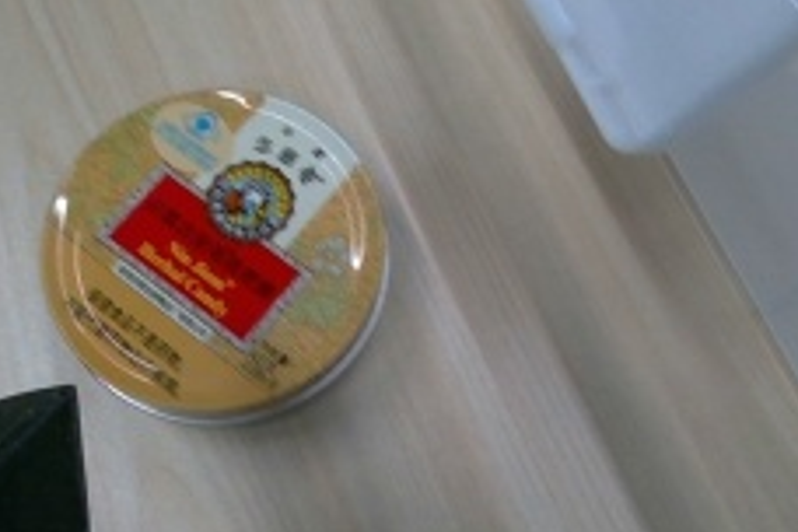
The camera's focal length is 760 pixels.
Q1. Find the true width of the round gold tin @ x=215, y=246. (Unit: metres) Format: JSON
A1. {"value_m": 0.069}

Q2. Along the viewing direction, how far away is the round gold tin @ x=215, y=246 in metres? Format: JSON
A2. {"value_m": 0.153}

